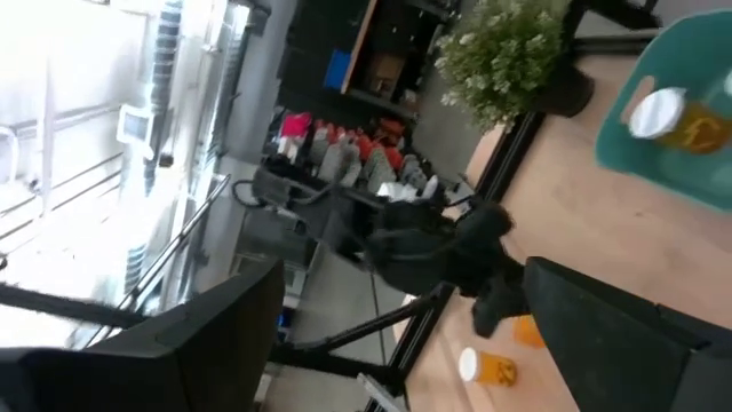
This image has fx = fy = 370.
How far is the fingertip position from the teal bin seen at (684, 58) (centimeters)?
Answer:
40.3 cm, roughly.
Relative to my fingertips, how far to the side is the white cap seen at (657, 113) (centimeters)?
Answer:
Should be 25.1 cm right.
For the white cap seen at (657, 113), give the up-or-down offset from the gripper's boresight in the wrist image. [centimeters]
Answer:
Around 2.0 cm up, I think.
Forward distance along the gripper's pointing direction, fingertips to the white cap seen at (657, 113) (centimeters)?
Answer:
Approx. 24.4 cm.
